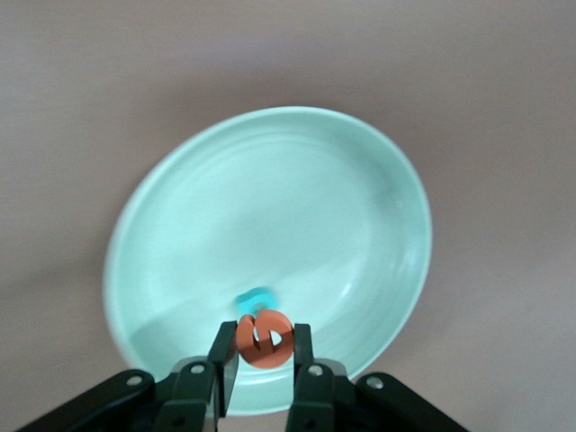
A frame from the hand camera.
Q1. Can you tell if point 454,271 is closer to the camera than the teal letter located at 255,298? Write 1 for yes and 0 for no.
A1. 0

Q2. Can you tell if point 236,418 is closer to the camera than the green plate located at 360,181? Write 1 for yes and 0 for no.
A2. 0

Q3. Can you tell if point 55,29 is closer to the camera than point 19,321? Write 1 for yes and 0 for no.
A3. 1

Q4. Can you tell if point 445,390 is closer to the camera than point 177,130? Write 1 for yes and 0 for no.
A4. 0

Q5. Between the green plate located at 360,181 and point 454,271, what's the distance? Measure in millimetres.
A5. approx 131 mm

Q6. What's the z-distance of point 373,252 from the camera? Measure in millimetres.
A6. The depth is 240 mm.

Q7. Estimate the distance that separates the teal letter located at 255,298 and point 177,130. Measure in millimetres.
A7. My estimate is 111 mm.

